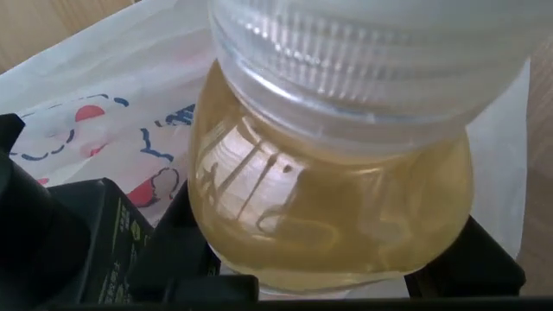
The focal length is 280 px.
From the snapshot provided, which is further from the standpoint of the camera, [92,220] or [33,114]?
[33,114]

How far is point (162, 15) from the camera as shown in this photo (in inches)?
5.20

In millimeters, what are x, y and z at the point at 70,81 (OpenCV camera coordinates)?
(-89, -31, 120)

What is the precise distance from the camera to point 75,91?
0.397 ft

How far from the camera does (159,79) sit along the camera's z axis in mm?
137

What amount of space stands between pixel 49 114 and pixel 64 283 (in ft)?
0.25

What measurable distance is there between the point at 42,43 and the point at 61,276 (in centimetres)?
42.3

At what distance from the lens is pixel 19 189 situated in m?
0.06

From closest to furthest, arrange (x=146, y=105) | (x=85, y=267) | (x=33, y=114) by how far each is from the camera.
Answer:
1. (x=85, y=267)
2. (x=33, y=114)
3. (x=146, y=105)

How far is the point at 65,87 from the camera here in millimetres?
119

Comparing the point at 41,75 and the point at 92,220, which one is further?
the point at 41,75

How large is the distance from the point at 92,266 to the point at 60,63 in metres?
0.09

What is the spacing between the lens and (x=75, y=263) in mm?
79

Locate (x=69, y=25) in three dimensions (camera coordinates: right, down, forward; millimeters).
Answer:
(-278, -172, 375)

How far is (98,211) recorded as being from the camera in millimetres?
87

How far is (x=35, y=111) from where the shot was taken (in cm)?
11.6

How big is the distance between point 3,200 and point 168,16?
105 mm

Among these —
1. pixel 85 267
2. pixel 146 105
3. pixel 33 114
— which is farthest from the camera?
pixel 146 105

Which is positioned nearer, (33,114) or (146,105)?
(33,114)

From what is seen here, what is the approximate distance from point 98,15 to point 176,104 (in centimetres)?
34.7

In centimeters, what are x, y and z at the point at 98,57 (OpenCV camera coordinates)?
(-7.9, -4.3, 12.4)

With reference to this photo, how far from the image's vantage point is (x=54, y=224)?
2.91 inches

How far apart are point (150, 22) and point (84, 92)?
0.04m
